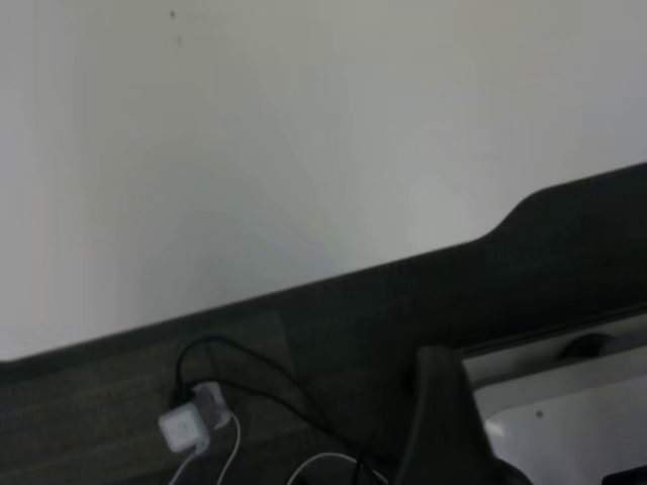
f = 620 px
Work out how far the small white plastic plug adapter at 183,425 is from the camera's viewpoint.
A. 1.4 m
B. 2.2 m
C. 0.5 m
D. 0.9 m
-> A.
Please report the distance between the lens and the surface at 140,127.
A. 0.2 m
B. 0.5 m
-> B.
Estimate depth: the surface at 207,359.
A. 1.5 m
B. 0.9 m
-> A.
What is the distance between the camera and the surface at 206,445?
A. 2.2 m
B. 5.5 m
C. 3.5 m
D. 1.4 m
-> D.
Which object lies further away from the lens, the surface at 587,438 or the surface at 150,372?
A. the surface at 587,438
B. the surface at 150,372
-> B.
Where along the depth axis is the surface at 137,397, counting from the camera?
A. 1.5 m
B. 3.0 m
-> A.
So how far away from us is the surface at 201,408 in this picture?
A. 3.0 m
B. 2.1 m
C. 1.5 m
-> C.
